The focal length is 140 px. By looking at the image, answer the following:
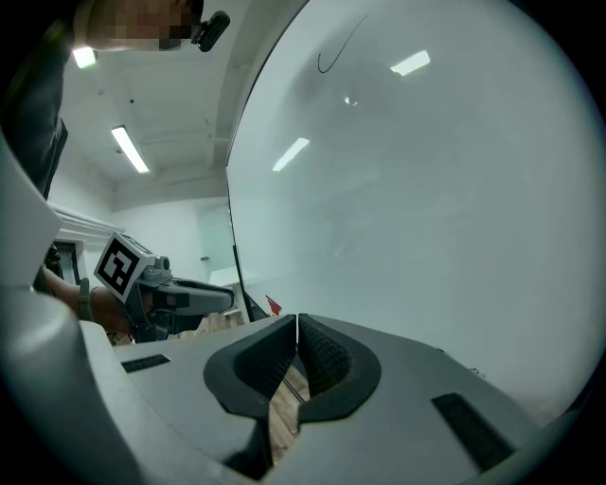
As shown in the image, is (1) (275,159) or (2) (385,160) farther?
(1) (275,159)

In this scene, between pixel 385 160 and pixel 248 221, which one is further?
pixel 248 221

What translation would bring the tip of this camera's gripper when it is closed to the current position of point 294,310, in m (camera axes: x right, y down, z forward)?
(-0.012, 0.112, 0.225)

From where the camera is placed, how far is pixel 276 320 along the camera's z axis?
9.1 cm

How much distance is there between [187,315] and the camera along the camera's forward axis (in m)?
0.172

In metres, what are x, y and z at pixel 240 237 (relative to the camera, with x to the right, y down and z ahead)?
(-0.341, -0.032, 0.756)

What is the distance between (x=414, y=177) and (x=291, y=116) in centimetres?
25.4

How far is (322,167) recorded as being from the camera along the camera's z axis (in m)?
0.187

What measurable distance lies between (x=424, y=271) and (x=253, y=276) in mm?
627

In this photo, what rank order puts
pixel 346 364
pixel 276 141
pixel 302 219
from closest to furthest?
pixel 346 364, pixel 302 219, pixel 276 141

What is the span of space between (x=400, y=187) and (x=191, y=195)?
143.80 inches

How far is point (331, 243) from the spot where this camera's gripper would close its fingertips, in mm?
115

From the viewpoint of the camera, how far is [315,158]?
194mm

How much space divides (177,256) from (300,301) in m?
3.518

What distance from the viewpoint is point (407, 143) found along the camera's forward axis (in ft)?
0.312

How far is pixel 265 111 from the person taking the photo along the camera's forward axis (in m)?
0.308

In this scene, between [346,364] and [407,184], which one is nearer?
[346,364]

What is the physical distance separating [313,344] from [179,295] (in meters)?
0.174

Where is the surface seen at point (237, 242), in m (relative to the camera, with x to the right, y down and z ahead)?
(-0.408, -0.007, 0.860)

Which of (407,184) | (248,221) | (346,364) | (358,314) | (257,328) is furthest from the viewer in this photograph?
(248,221)

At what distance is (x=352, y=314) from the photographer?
0.180m

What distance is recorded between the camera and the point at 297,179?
0.784 ft

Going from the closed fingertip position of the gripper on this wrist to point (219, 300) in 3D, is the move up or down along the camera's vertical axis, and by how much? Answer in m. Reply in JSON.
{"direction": "down", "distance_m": 0.028}

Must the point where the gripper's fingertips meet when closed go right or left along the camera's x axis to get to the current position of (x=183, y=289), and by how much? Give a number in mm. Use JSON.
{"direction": "left", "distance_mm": 148}

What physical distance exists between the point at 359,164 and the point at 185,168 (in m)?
3.843

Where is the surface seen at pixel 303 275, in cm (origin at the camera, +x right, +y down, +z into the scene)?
(0.4, 6.2, 27.0)

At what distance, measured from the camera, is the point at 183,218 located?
255.1 cm
